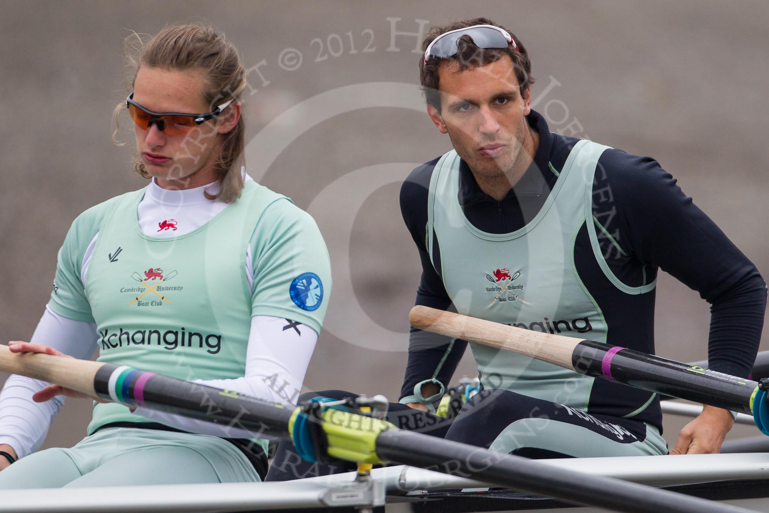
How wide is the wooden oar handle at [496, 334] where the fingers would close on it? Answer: 0.05 meters.
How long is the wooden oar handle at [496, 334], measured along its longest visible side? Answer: 0.37 meters.
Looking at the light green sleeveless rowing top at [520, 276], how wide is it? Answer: 0.46 meters.
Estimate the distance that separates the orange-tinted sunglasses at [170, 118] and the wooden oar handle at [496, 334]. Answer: 0.85 meters.
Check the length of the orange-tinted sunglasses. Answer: 0.18 meters.
